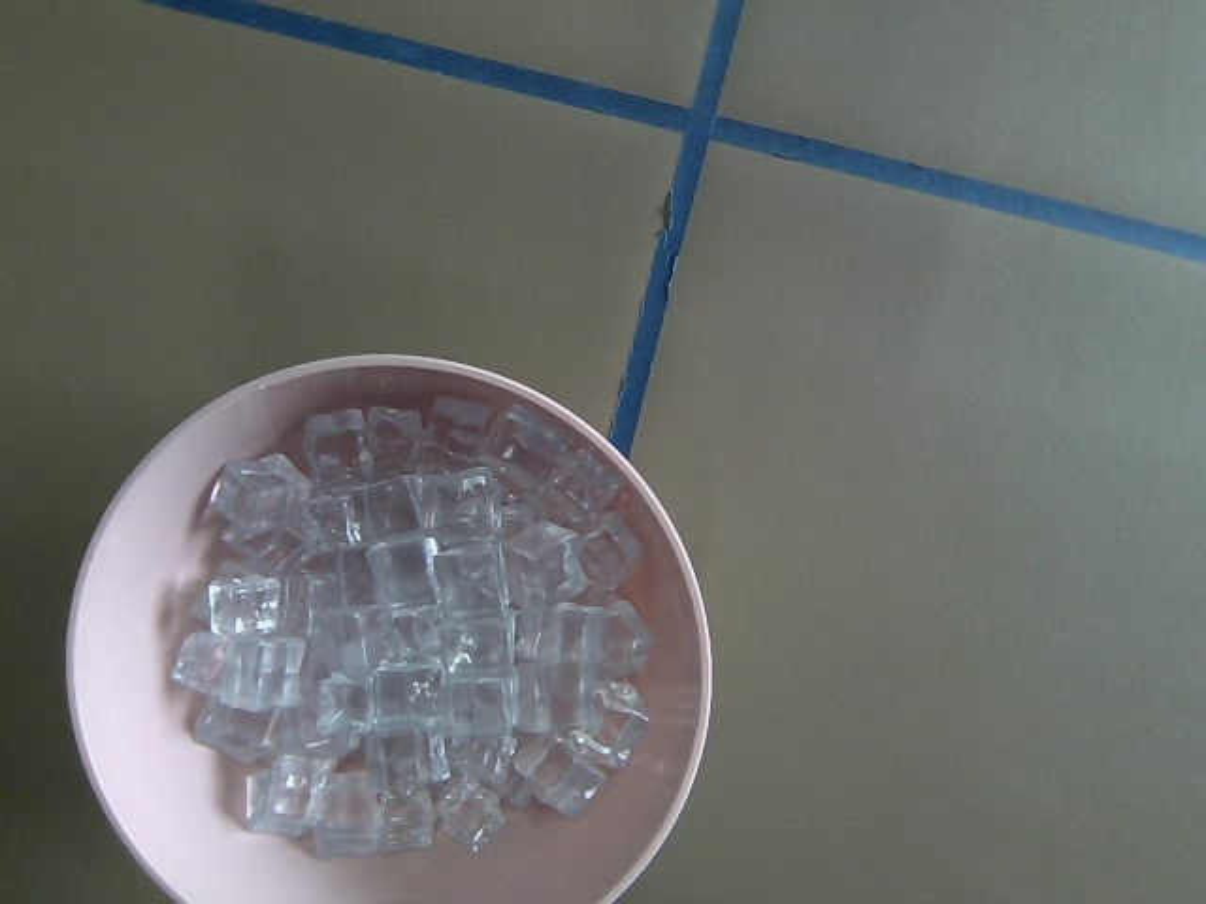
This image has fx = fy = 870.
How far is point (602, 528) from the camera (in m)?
0.31
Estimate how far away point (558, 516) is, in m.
0.31
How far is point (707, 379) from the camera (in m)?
0.36
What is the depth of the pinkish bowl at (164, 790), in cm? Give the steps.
Actual size ≈ 20.0 cm
Edge pixels: (68, 629), (705, 629)
Size in the image = 705 - 68 = 637 px
Distance = focal length · actual size / size in the image = 870 · 20.0 / 637 = 27.3 cm
